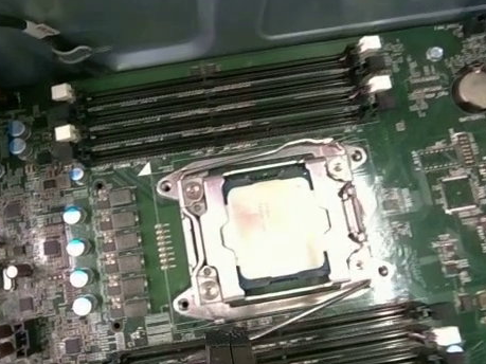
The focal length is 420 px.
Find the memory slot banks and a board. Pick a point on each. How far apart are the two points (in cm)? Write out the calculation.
Memory slot banks: at (215, 107), depth ≈ 21.0 cm
Board: at (459, 182), depth ≈ 20.3 cm
Offset across the image ≈ 12.4 cm
Depth offset = 21.0 − 20.3 = 0.7 cm
Distance = √(offset across the image² + depth offset²) = √(12.4² + 0.7²) = 12.4 cm
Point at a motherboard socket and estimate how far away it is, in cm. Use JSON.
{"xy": [195, 238], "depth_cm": 19.6}
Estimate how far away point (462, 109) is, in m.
0.21
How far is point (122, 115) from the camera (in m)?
0.21
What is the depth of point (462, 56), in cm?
21.4
